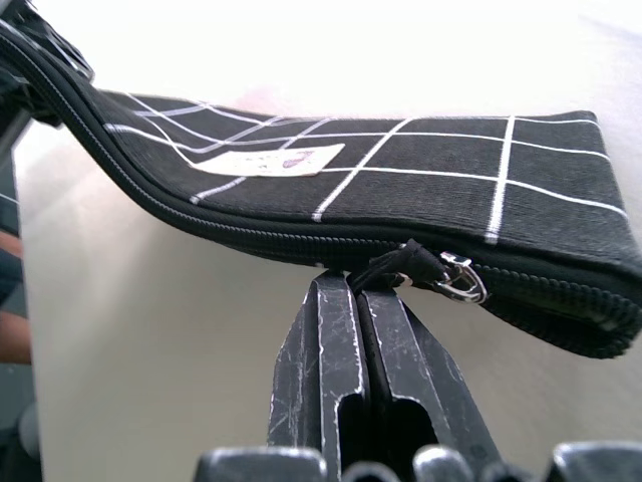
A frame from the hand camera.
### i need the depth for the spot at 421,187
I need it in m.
roughly 0.104 m

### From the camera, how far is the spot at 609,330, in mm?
roughly 79 mm

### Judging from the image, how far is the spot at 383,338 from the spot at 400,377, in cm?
roughly 0.8 cm

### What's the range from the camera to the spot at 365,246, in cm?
roughly 8.9 cm

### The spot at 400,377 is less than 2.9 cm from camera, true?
no

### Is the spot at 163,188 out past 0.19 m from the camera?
no

